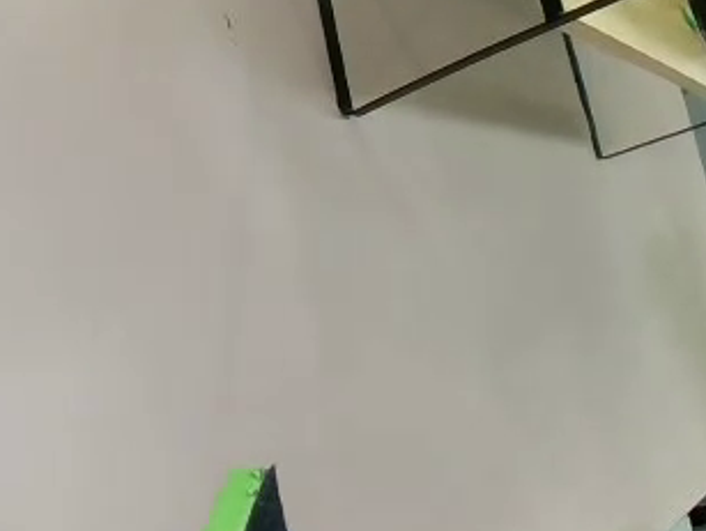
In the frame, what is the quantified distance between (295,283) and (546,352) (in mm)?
266

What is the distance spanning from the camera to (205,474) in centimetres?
37.4

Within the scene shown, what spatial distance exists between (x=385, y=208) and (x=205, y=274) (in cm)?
15.8

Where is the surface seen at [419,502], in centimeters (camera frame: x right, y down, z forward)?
(3.7, 14.1, 48.2)

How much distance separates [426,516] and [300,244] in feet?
0.582

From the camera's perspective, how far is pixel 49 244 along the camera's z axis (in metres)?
0.343

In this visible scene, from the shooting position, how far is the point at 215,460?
1.249ft

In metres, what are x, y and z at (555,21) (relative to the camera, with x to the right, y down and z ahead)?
(0.106, -0.130, 0.422)

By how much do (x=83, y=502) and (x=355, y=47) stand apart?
0.347m

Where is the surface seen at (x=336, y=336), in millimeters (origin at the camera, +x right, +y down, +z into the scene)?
(-9, 40, 464)

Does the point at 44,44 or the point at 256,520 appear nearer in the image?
the point at 256,520

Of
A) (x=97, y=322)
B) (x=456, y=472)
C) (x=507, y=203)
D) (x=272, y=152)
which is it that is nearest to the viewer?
(x=97, y=322)

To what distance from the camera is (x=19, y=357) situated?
0.320 m

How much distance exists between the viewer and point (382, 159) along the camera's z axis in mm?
540

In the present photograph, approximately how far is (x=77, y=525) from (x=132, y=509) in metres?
0.028

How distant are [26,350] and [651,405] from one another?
24.61 inches

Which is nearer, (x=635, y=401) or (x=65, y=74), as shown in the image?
(x=65, y=74)

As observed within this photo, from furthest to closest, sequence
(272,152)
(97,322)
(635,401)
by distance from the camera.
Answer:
(635,401), (272,152), (97,322)

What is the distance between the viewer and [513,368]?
1.957 ft

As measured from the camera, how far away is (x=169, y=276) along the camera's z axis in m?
0.388

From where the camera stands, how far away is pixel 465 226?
0.594 m

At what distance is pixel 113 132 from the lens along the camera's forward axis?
38.2 centimetres

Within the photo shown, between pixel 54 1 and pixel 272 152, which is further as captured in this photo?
pixel 272 152
